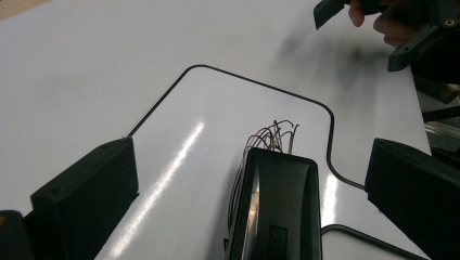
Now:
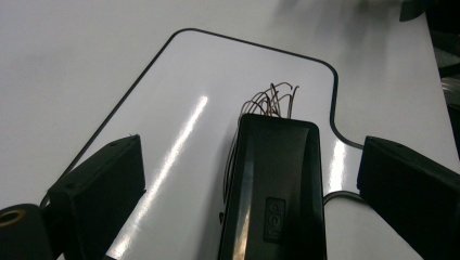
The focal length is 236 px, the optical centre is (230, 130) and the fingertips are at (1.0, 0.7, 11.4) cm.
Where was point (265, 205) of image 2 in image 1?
[269, 233]
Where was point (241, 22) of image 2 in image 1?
[248, 62]
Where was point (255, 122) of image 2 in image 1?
[261, 156]
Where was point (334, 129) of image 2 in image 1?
[330, 166]
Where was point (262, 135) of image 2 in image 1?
[266, 168]
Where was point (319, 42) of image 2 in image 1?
[316, 84]
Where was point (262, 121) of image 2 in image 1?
[267, 155]
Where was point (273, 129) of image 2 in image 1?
[277, 163]
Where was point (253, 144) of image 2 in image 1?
[259, 176]
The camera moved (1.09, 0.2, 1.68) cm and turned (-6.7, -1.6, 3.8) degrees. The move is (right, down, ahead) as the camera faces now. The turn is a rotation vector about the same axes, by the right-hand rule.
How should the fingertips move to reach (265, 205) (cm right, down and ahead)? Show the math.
Match in image 1: (269, 233)
Lens distortion: small
With the camera's turn undone = (269, 233) rotated by (6.7, 1.6, -3.8) degrees = (280, 199)
Disparity in x = 280 − 265 = 15 px
Pixels from centre = 280 − 230 = 50 px
Depth = (focal length × move right − pixels from centre × move ahead) / disparity = (236 × 1.09 − 50 × 1.68) / 15 = (257.24 − 84) / 15 = 173.24 / 15 = 11.5 cm
Right of the camera = (x − centre x) × depth / focal length = (265 − 230) × 11.5 / 236 = 1.7 cm
Down from the camera = (y − centre y) × depth / focal length = (205 − 130) × 11.5 / 236 = 3.7 cm
From the fingertips = (right, down, depth) − fingertips = (1.7, 3.7, 11.5) − (1.0, 0.7, 11.4) = (0.7, 3.0, 0.1) cm
Would the fingertips close on that exact spot? no
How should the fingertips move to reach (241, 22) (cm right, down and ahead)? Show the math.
Match in image 1: (248, 62)
Lens distortion: small
With the camera's turn undone = (248, 62) rotated by (6.7, 1.6, -3.8) degrees = (250, 29)
Disparity in x = 250 − 241 = 9 px, too small to triangulate
Depth by eye ≈ 25.6 cm
Right of the camera = (x − centre x) × depth / focal length = (241 − 230) × 25.6 / 236 = 1.2 cm
Down from the camera = (y − centre y) × depth / focal length = (22 − 130) × 25.6 / 236 = -11.7 cm
From the fingertips = (right, down, depth) − fingertips = (1.2, -11.7, 25.6) − (1.0, 0.7, 11.4) = (0.2, -12.4, 14.2) cm
Would the fingertips close on that exact spot? no
